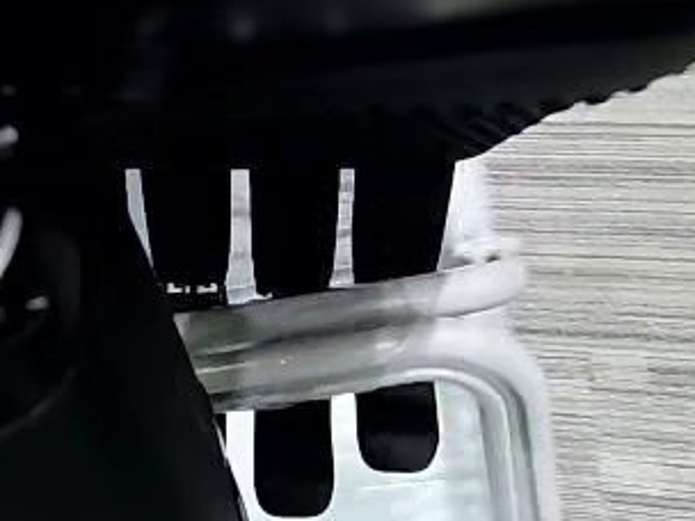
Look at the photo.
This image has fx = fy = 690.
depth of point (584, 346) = 73 centimetres
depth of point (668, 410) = 68 centimetres
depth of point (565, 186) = 87 centimetres
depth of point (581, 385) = 70 centimetres
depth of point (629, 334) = 74 centimetres
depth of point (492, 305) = 11 centimetres
